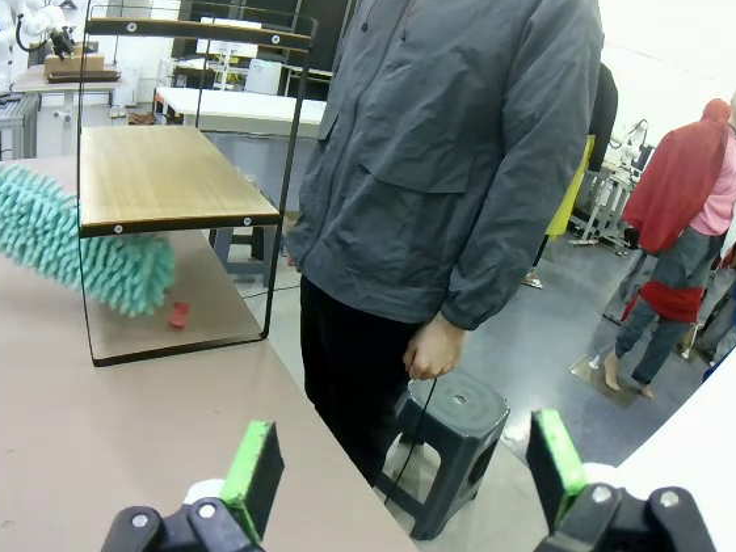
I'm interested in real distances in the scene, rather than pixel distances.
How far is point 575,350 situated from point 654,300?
595 mm

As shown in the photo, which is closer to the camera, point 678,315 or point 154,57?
point 678,315

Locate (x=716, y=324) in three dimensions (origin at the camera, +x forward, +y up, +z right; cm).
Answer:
(270.8, -32.6, 248.6)

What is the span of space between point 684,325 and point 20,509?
252.9 cm

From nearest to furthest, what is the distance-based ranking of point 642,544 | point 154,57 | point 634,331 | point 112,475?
point 642,544 → point 112,475 → point 634,331 → point 154,57

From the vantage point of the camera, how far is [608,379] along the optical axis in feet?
7.15

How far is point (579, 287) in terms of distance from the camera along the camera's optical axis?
3.32 meters

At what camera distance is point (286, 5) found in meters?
5.89

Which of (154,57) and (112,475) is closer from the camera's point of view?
(112,475)

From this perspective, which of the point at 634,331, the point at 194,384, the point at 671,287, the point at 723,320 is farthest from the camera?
the point at 723,320

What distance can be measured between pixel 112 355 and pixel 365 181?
396mm

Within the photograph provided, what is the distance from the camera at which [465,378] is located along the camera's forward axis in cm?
134.1

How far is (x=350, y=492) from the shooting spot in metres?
0.39

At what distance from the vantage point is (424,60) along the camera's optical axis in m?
0.56

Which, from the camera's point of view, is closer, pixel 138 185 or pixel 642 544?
pixel 642 544

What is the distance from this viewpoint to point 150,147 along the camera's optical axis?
1.992 ft

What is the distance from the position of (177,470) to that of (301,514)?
0.374 ft

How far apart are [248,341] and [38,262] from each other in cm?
26.9

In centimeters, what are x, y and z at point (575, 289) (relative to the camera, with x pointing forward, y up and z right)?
(327.0, -9.0, 153.3)

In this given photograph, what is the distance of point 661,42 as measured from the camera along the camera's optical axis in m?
4.37

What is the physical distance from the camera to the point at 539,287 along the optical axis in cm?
312.6

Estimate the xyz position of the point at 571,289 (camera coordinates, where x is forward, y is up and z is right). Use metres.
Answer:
(3.244, -0.089, 1.488)

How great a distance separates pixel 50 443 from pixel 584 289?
11.624ft
